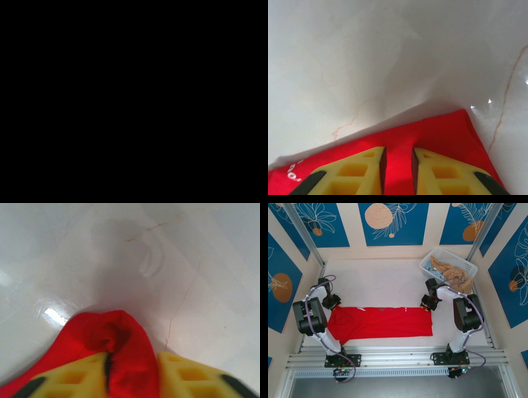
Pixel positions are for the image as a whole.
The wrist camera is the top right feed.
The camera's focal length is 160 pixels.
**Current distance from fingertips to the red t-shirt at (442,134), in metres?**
0.029 metres.

